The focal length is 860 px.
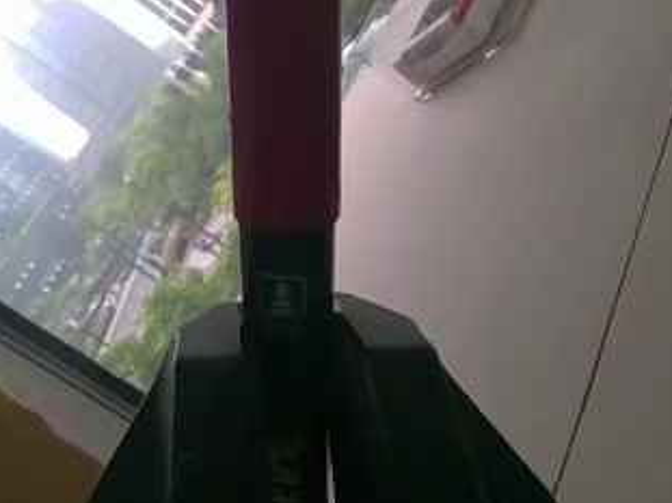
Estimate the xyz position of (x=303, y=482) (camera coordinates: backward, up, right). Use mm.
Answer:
(-92, -25, -4)

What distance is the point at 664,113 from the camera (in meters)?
0.306

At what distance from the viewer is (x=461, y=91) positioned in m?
0.506

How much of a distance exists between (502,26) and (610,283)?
0.912 ft

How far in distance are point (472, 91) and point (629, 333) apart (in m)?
0.266

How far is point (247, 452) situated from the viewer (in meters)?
0.068

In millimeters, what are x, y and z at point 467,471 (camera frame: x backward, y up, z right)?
(-70, -17, 10)

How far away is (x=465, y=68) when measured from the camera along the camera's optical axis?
0.527 m

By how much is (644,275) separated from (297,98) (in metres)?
0.202

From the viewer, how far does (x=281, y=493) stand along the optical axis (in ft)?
0.301

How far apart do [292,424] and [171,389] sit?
0.056 feet

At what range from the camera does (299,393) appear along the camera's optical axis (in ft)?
0.287

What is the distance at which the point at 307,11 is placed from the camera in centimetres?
8.0

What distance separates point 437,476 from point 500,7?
1.611 feet

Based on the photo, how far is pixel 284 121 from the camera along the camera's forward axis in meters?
0.081

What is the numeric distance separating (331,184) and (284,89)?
0.010 meters

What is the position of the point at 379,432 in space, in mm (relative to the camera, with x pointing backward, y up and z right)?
(-72, -15, 3)

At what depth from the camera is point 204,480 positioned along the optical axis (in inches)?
2.58
